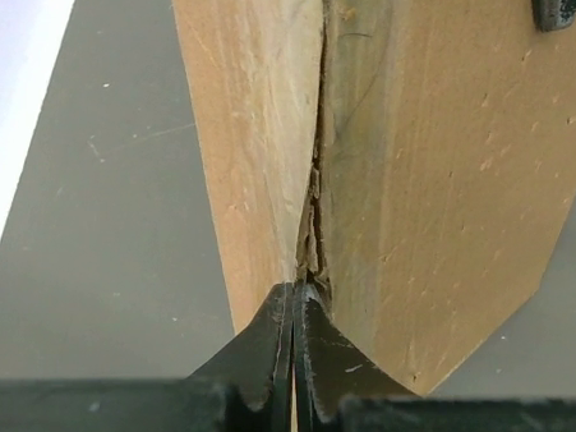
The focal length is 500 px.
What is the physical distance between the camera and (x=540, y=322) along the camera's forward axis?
309mm

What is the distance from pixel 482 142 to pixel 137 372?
42.1 centimetres

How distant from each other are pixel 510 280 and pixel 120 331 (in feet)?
1.260

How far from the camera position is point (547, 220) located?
0.840 feet

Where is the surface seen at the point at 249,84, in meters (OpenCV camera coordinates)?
(-0.010, -0.033, 0.126)

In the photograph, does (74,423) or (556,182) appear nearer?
(74,423)

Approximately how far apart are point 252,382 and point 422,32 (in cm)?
8.5

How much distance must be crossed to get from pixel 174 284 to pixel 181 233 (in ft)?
0.162

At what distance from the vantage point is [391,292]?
163 millimetres

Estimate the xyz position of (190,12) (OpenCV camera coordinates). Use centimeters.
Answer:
(-2.7, -5.6, 13.8)

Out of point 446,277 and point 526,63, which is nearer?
point 526,63

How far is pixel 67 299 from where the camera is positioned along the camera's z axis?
555mm

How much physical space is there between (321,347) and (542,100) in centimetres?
13.8

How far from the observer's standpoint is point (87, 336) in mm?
526

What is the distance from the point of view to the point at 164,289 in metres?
0.480

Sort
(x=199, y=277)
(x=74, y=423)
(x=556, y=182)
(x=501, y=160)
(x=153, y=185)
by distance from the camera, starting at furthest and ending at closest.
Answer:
(x=153, y=185) > (x=199, y=277) > (x=556, y=182) > (x=501, y=160) > (x=74, y=423)

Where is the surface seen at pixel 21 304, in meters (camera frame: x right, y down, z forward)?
(-0.324, 0.108, 0.600)

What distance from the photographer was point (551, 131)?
0.200m

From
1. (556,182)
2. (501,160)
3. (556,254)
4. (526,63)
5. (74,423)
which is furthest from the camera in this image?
(556,254)

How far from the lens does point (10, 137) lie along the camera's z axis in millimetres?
657

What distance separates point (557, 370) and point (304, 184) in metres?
0.263

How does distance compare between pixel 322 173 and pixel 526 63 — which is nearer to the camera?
pixel 322 173

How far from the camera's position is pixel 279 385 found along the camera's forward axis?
3.07 inches
